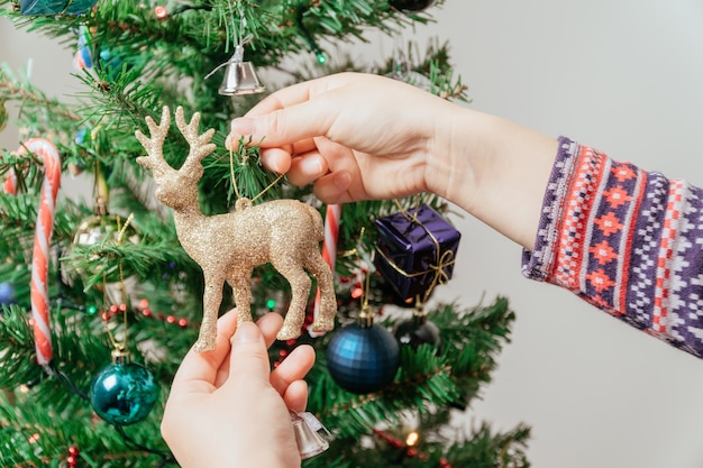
1. Before I do anything, I need to know how wide the gold glitter reindeer ornament near (238, 237) is. [cm]
9.6
2. What depth does the camera see the patterned knit cuff at in cm?
54.5
3. real length of the red and white striped candy cane near (40, 241) in cm?
14.8
4. Depth to the dark blue ornament ball near (363, 358), please. [cm]
61.8
5. If you measured the patterned knit cuff with a tape, what would you get along its longest side in cm?
8.3
6. depth from camera for the purple gift box ornament near (416, 251)
[cm]
61.8
7. I'm curious how wide the dark blue ornament ball near (363, 358) is. [cm]
4.7
